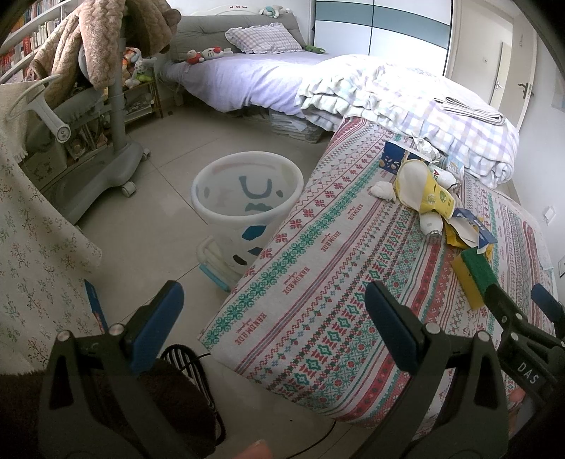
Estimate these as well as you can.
white bin position in the image: column 244, row 190
the grey wheeled stand observed depth: 70.6 cm
farther from lens, the surface at column 271, row 126 or the surface at column 402, row 177: The surface at column 271, row 126
closest to lens, the surface at column 348, row 174 or the surface at column 231, row 171: The surface at column 348, row 174
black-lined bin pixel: Not in the image
